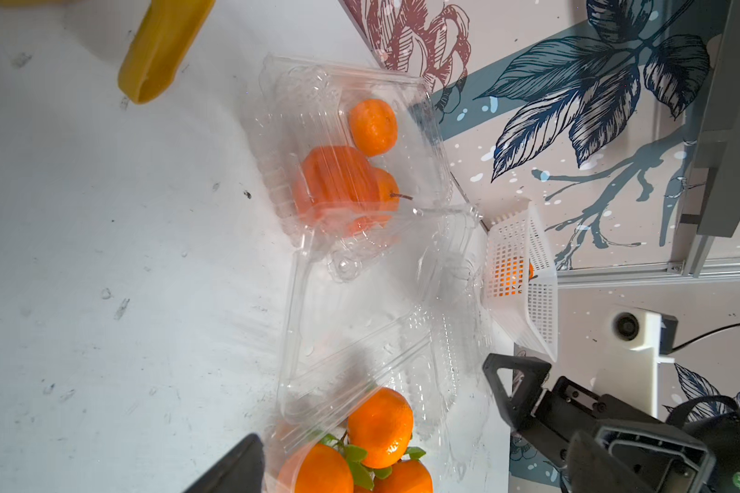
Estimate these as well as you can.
Operator: How far off is the large orange @ (380, 423) from whoever took this picture (cm)?
Robot: about 28.1 cm
Operator: How far left or right should I steer the arm to line up with the large orange @ (380, 423) (cm)?
Robot: left by 3.0 cm
